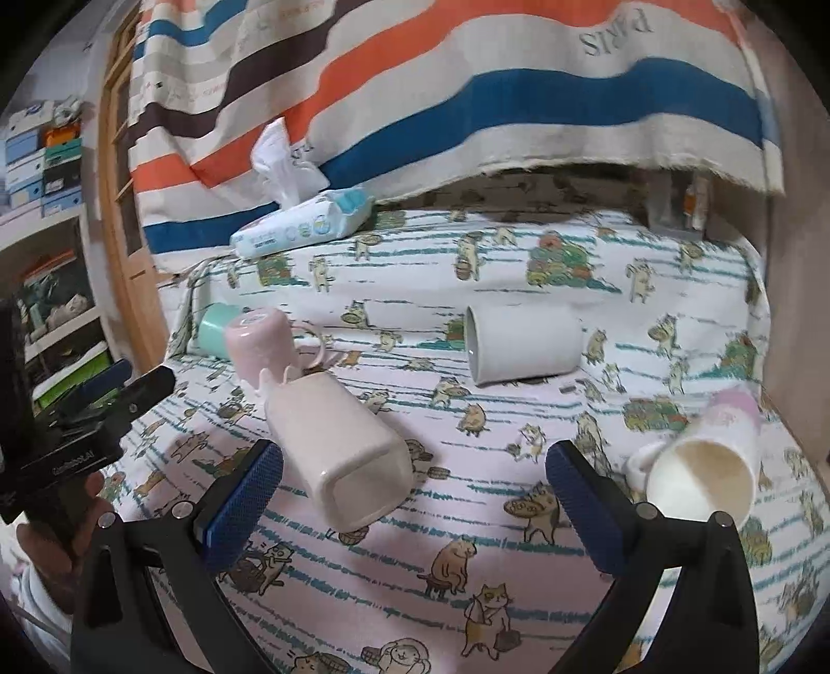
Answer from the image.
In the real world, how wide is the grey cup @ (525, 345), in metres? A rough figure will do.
~0.07 m
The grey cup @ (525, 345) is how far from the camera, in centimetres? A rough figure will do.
~29 cm
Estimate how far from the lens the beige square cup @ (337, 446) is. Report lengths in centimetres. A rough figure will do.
~17 cm
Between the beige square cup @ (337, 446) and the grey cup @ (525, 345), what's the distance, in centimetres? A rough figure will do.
~20 cm
